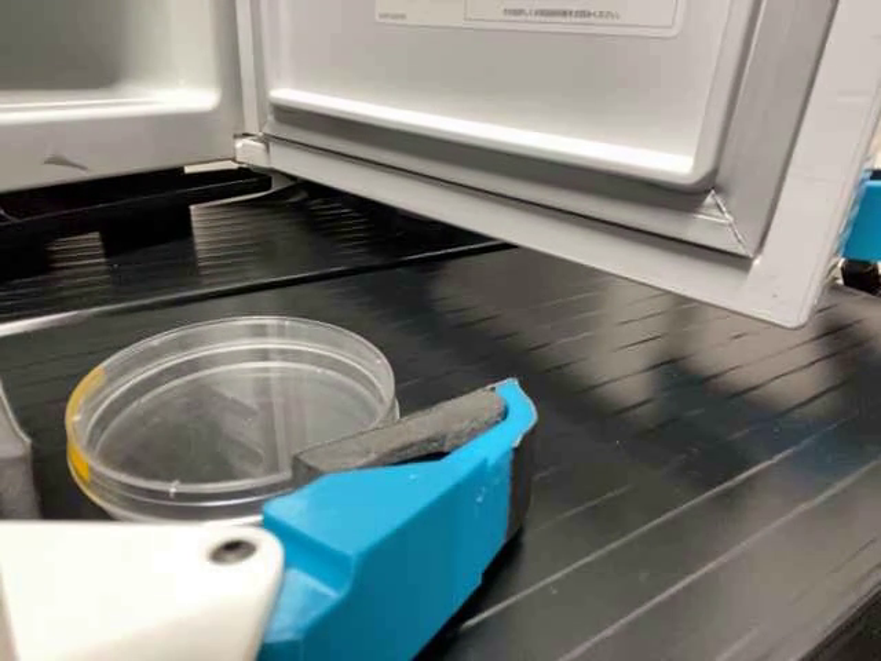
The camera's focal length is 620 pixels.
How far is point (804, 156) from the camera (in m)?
0.18
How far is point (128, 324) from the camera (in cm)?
27.3
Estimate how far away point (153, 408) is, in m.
0.20
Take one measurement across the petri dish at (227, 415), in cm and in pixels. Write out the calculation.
Real size ≈ 8.9 cm
Opposite edges: (67, 432), (396, 402)
Size in the image = √((396 - 67)² + (432 - 402)²) = 330 px
